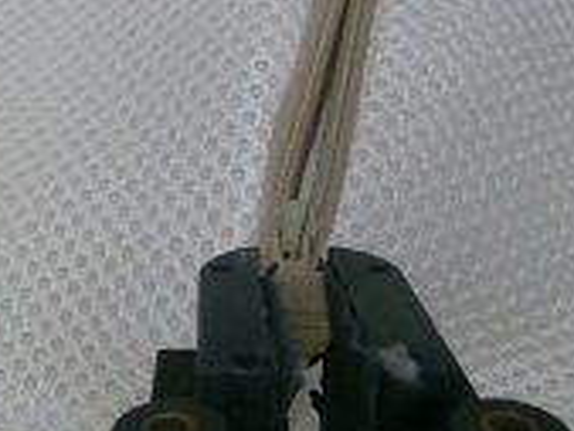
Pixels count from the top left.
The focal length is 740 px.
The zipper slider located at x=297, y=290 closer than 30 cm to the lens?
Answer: Yes
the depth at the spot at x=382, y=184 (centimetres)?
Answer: 15.3 cm
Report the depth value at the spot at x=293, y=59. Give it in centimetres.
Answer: 16.6 cm
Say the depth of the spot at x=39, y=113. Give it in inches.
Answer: 6.4 in
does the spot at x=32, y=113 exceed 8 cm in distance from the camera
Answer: Yes
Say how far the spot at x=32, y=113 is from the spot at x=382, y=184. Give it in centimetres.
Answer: 7.8 cm
